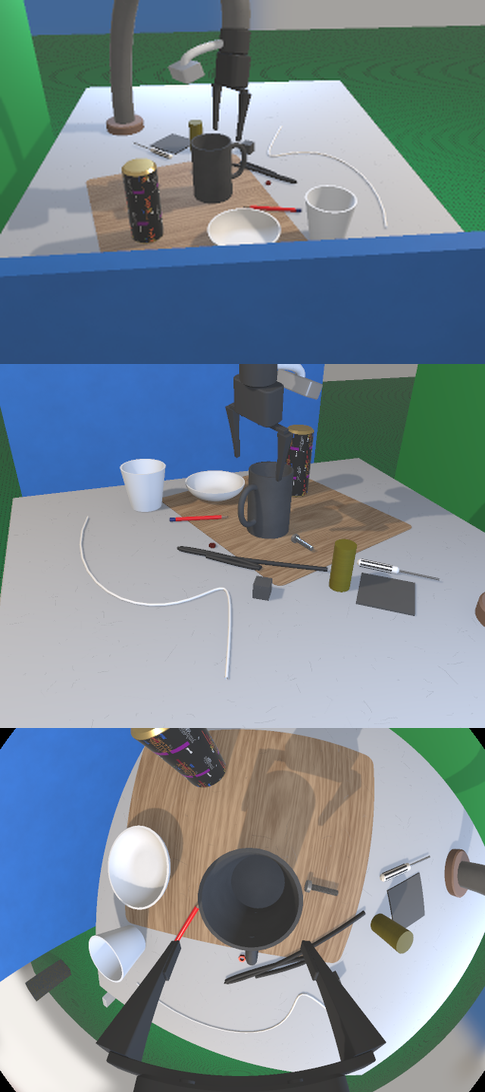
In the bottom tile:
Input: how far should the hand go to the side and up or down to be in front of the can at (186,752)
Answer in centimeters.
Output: Go 4.7 centimeters to the left and 14.9 centimeters up.
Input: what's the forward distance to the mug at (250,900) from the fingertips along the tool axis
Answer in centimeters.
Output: The mug at (250,900): 11.2 centimeters.
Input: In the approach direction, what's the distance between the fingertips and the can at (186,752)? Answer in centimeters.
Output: Looks like 6.3 centimeters.
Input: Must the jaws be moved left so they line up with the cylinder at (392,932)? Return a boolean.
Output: false
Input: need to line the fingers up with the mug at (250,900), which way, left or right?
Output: Right, as far as I can tell.
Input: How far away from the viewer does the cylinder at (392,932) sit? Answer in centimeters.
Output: 16.6 centimeters.
